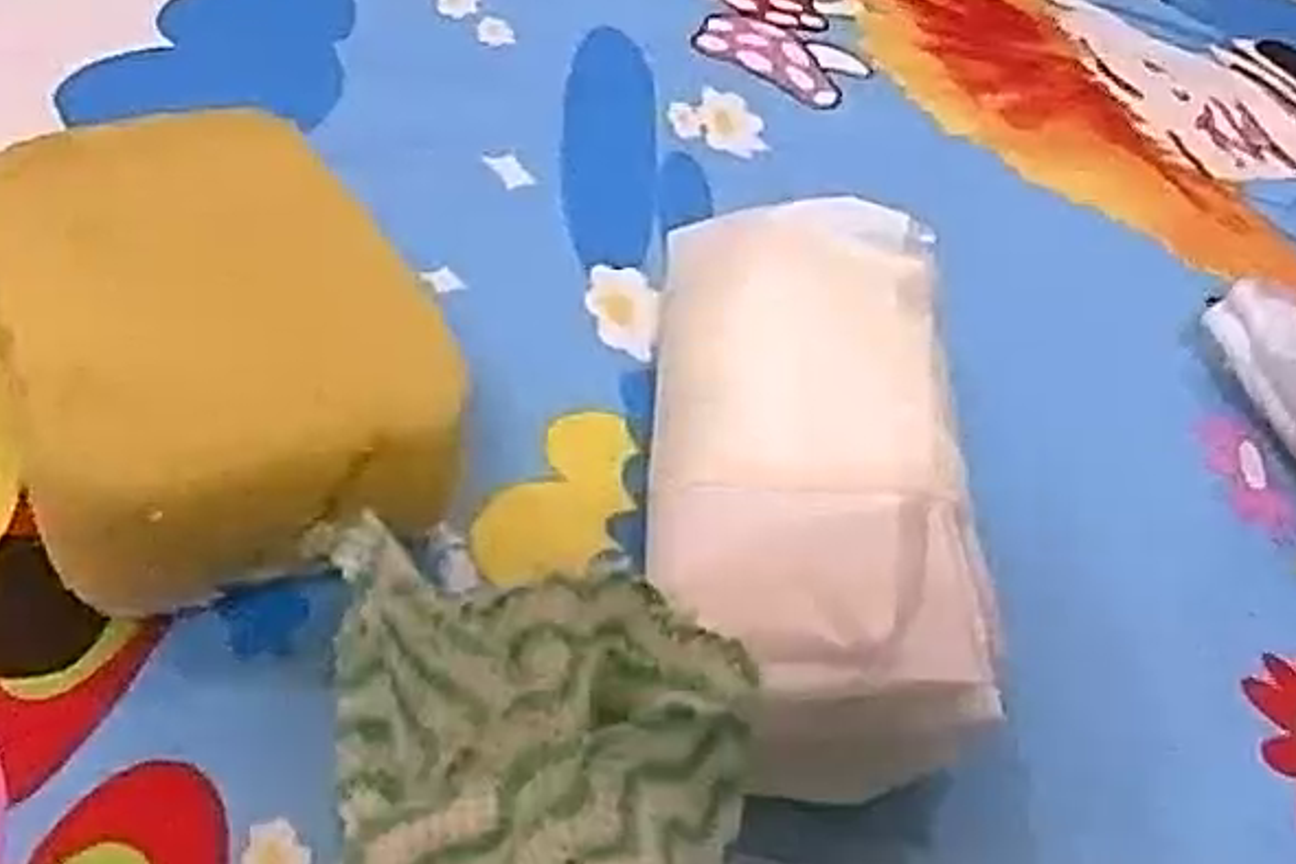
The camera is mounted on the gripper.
[request] Ignoring the half of the frame that the yellow sponge @ (213, 358) is in, which half remains to look at, right or left?
[reply] right
[request] Panning a tight window horizontally from the yellow sponge @ (213, 358) toward the white tissue pack @ (816, 490): is that a pan to the left or right?
[reply] right
[request] If you spun the picture half a turn, which of the white tissue pack @ (816, 490) or the yellow sponge @ (213, 358) would sit lower in the frame?
[reply] the yellow sponge
